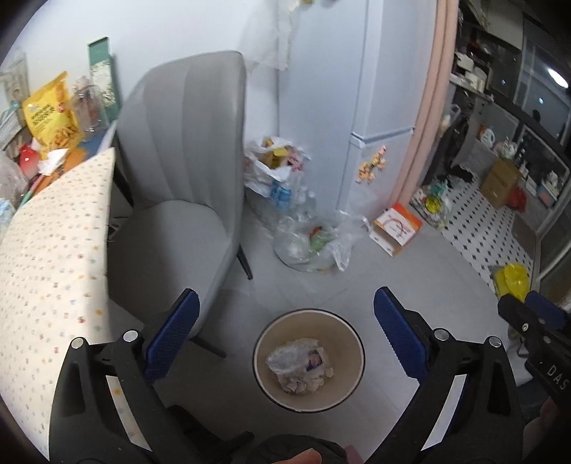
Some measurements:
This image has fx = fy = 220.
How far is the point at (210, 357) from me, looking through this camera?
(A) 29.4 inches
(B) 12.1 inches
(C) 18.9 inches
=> (A)
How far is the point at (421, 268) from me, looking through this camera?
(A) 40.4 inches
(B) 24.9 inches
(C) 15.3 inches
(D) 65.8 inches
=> (A)
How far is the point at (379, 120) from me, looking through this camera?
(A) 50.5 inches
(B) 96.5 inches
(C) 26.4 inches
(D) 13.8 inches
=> (C)
